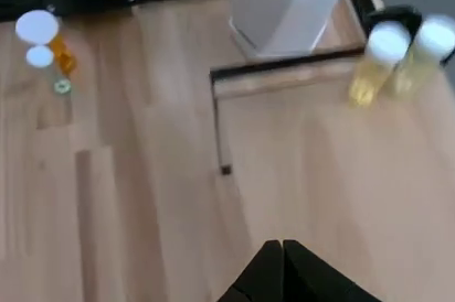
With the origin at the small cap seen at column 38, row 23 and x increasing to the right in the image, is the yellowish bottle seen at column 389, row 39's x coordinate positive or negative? positive
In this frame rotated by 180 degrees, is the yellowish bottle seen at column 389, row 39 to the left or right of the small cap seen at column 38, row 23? left
